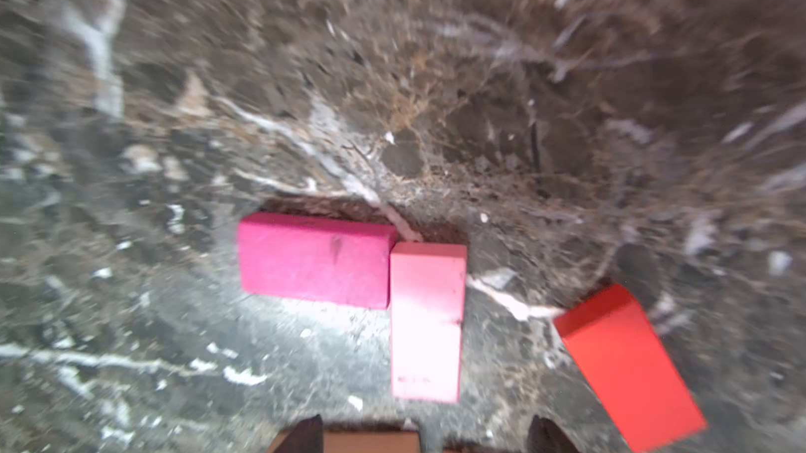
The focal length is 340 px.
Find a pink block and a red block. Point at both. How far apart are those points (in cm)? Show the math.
Pink block: pixel (428, 321), depth ≈ 13.1 cm
Red block: pixel (629, 367), depth ≈ 12.8 cm
Gap across the image ≈ 7.8 cm
Depth gap = 13.1 - 12.8 = 0.3 cm
Straight-line distance = sqrt(gap across the image^2 + depth gap^2) = sqrt(7.8^2 + 0.3^2) = 7.8 cm
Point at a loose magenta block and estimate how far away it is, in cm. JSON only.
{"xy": [313, 259], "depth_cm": 12.9}
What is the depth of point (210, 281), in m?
0.154
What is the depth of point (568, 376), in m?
0.148
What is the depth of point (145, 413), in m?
0.182
